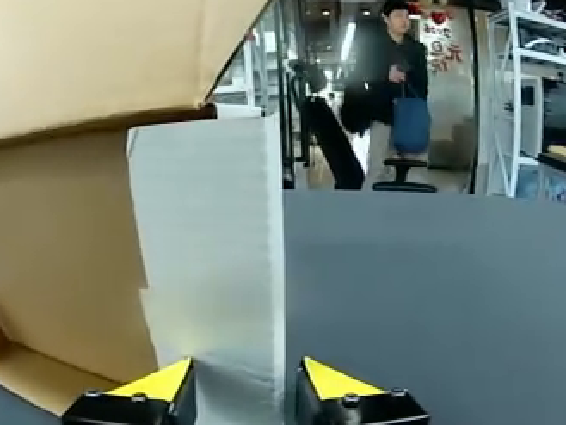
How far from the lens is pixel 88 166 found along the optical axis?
132 millimetres

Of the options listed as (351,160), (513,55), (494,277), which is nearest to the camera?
(494,277)

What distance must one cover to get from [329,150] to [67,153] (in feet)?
4.316

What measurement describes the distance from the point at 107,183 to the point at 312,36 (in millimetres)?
3676

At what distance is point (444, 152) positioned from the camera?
10.115ft

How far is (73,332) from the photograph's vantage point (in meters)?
0.169

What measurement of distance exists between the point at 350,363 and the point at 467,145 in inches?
130.61

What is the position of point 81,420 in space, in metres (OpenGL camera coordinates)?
(-0.046, -0.048, -0.064)

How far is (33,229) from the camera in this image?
0.495 ft

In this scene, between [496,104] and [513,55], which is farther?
[496,104]

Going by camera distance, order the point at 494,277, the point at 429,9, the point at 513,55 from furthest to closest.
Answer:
the point at 429,9, the point at 513,55, the point at 494,277

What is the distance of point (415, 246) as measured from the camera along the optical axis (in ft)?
1.144

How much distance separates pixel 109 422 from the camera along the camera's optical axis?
6.6 centimetres

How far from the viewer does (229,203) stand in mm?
89

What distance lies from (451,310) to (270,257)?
20.0 cm

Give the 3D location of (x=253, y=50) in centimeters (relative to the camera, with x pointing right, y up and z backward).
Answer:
(-19.7, 120.7, -250.5)

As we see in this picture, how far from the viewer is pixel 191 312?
0.102 metres

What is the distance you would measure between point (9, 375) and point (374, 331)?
9.25 inches

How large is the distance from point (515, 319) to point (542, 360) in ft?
0.158

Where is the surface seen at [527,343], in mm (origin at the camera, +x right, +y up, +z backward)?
(161, -80, -185)

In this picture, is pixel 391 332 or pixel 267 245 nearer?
pixel 267 245

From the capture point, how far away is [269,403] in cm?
10.2

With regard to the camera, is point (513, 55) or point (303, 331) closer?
point (303, 331)
